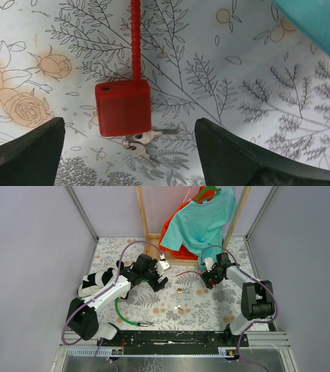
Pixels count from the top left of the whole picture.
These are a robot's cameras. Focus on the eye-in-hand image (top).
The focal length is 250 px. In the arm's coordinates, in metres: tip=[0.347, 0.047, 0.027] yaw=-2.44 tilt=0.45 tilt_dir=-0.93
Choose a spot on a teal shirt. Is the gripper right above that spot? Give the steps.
Teal shirt: pixel (322, 3)
Going straight down, the gripper lands at: (129, 118)
Offset right in the image ≈ 0.061 m
Offset up in the image ≈ 0.071 m
Image right, in the arm's axes = (cos(yaw), sin(yaw)) = (cos(-2.44), sin(-2.44)) = (-0.764, -0.645)
Image up, in the arm's axes = (-sin(yaw), cos(yaw)) = (0.645, -0.764)
Move = offset right * image right + offset up * image up = 0.061 * (-0.764, -0.645) + 0.071 * (0.645, -0.764) = (-0.001, -0.094) m
New position = tip + move = (0.347, 0.047) + (-0.001, -0.094) = (0.346, -0.047) m
Length of the move = sqrt((-0.001)^2 + (-0.094)^2) = 0.094 m
Lined up (within 0.02 m)? 0.094 >= 0.02, so no
